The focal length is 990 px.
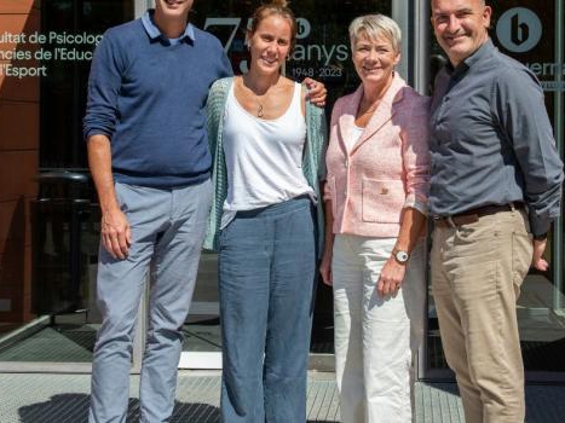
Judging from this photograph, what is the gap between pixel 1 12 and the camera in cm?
594

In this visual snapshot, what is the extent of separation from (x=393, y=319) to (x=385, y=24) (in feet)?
3.62

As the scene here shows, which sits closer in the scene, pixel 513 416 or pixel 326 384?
pixel 513 416

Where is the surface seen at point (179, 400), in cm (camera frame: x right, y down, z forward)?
(-55, 101, 533)

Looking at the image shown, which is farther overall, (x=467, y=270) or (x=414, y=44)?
(x=414, y=44)

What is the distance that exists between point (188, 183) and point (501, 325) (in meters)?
1.38

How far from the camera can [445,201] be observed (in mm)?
3499

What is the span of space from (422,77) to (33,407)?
276cm

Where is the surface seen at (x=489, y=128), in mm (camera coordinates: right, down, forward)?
(716, -287, 3421)

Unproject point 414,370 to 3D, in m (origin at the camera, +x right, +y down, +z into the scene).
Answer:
(0.51, 0.62, 3.86)

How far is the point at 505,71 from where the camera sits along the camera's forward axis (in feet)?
11.2

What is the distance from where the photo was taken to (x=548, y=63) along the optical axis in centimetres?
560

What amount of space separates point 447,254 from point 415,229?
17 cm

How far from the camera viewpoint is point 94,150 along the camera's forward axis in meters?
3.93

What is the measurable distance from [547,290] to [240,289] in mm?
2438

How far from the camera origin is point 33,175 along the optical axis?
599 centimetres

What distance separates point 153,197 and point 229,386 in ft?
2.70

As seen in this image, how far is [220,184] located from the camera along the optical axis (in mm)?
4033

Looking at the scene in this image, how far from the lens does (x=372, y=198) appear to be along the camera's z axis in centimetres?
372

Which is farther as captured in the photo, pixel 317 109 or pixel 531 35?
pixel 531 35

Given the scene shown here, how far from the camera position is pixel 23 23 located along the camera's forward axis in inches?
233
